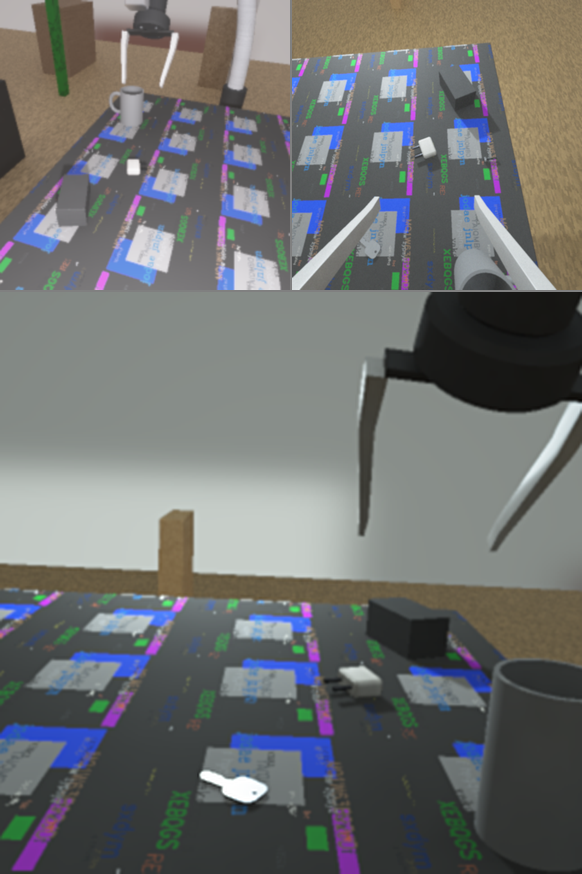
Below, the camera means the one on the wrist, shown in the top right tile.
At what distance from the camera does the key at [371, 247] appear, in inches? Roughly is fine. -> Roughly 10in from the viewpoint.
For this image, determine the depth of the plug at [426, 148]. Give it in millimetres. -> 312mm or so.
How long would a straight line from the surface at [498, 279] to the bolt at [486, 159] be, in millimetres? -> The distance is about 181mm.
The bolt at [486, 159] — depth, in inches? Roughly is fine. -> The camera is 12in from the bolt at [486, 159].
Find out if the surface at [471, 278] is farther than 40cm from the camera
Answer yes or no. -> no
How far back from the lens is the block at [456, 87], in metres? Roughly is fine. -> It's roughly 0.33m from the lens.
